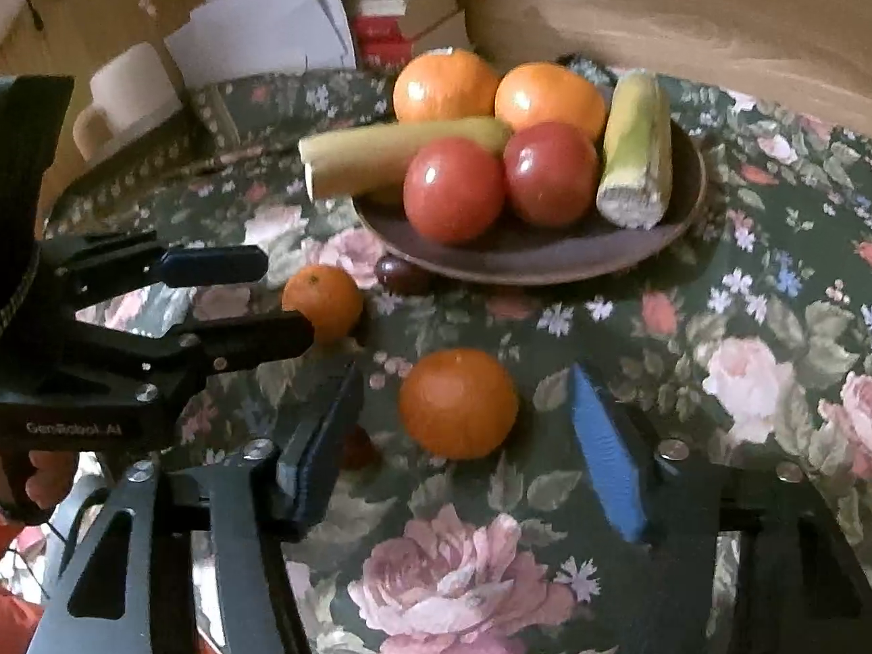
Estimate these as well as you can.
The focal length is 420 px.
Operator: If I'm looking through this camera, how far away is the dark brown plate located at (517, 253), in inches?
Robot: 7in
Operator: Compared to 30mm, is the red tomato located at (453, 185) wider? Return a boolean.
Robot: true
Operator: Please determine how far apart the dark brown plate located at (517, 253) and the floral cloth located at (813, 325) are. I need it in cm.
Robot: 15cm
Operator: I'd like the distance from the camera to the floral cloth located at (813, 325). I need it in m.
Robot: 0.14m
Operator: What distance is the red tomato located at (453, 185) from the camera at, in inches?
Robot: 7in
